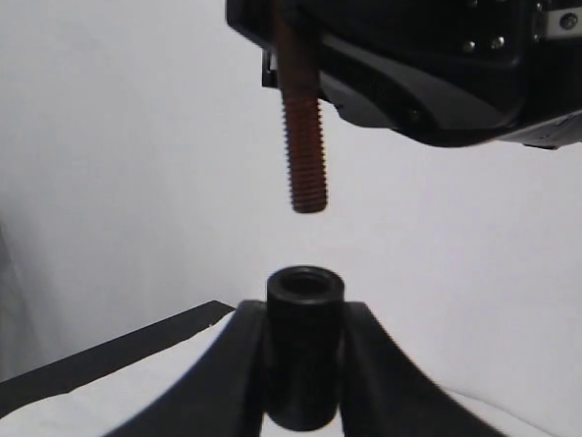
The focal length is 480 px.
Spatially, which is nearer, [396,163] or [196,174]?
[396,163]

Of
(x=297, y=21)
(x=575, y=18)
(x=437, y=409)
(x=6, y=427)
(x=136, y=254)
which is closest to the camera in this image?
(x=437, y=409)

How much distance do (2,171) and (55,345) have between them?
0.438m

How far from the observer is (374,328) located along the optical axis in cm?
10.1

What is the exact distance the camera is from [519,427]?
0.656m

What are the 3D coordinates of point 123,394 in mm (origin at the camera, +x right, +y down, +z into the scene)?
(-210, 219, 620)

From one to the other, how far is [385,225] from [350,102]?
1.896ft

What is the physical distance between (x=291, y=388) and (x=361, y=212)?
62.6 cm

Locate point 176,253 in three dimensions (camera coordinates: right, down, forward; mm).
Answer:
(-221, 68, 935)

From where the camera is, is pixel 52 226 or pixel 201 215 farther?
pixel 52 226

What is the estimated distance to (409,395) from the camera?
3.06 inches

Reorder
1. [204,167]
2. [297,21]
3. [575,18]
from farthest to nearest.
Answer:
[204,167] → [575,18] → [297,21]

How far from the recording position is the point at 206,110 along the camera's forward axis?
2.713ft

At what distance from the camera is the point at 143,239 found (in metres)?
0.974

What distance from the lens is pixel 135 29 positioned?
0.870 m

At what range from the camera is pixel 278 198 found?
2.591 ft

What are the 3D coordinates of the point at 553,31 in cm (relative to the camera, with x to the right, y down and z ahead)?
(6.8, -4.9, 12.6)

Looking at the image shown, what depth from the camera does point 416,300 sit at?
71.1 centimetres

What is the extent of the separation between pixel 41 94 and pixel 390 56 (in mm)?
1109

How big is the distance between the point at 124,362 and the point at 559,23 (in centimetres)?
68.4

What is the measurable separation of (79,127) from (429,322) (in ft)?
2.548

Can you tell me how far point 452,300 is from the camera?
0.685 m

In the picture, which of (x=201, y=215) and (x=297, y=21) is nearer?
(x=297, y=21)
